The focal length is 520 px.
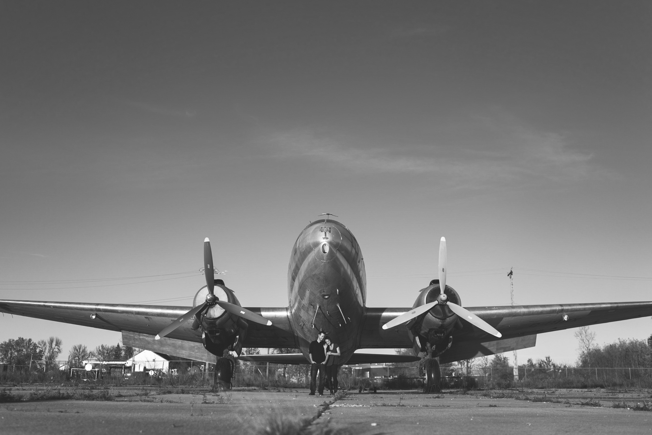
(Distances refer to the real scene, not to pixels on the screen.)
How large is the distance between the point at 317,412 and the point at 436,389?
11007mm

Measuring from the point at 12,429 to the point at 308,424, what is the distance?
2443mm

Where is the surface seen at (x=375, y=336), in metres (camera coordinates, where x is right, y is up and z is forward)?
(1.87, -4.47, 19.41)

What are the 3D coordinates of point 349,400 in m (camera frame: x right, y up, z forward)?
(0.48, -3.70, 10.47)

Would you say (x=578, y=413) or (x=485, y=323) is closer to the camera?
(x=578, y=413)

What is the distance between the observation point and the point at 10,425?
4.47 meters

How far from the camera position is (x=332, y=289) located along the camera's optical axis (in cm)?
1486

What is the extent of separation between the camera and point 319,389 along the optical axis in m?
12.9

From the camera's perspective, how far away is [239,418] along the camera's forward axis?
16.7ft

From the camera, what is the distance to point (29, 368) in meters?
29.8

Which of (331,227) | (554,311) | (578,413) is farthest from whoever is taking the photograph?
(554,311)

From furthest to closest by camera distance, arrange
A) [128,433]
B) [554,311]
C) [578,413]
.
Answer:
1. [554,311]
2. [578,413]
3. [128,433]

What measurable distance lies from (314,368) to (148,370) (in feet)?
97.4

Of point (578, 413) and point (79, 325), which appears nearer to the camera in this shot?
point (578, 413)

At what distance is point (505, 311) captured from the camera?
17.8 metres

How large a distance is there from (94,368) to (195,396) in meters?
47.5

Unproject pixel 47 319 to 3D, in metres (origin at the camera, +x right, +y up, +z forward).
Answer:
(-10.71, -3.92, 19.94)

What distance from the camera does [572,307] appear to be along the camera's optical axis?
17.8 m

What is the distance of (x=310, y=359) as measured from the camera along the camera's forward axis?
16906mm

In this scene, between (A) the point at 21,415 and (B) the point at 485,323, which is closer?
(A) the point at 21,415

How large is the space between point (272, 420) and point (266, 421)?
236 millimetres

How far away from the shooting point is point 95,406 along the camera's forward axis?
691 centimetres

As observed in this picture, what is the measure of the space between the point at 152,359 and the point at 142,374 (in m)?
49.5
